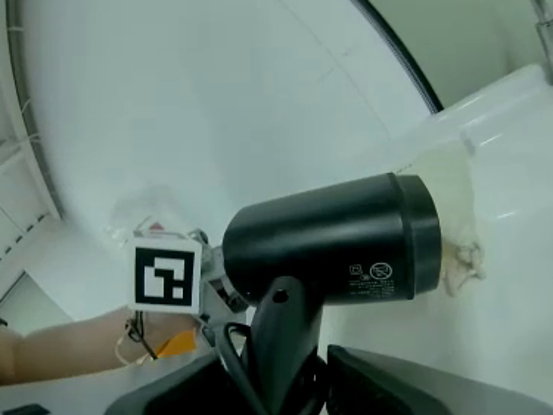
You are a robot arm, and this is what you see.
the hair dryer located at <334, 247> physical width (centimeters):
6
